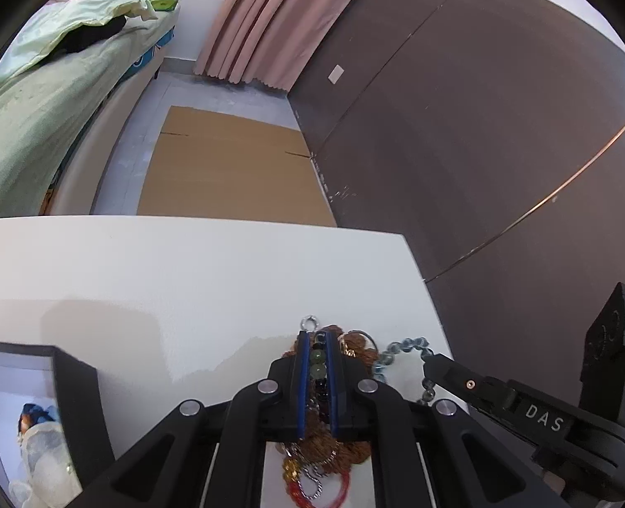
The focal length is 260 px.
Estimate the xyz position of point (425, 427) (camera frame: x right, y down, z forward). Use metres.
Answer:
(0.035, 0.053, 0.060)

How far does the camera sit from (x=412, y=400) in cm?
17.4

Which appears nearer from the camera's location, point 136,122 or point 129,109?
point 129,109

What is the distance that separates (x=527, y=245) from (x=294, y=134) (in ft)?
3.725

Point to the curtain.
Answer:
(256, 32)

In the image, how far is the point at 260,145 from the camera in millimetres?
1021

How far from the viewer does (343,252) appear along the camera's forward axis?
0.227 metres

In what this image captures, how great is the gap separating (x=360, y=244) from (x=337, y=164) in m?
0.822

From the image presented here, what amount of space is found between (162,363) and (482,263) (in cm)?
61.6

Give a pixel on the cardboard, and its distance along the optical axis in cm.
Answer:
(231, 161), 88.4 cm

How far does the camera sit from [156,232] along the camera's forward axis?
0.494 feet

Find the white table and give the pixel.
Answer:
(193,277)

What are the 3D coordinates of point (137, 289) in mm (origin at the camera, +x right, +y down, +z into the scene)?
(-105, 20, 126)

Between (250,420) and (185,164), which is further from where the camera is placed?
(185,164)

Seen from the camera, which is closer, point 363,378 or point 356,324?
point 363,378

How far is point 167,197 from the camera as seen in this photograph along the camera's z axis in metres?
0.673

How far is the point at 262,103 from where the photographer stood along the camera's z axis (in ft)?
4.126

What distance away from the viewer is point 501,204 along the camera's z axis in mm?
460

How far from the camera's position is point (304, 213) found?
36.05 inches

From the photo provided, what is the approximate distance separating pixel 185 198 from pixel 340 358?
2.496 feet
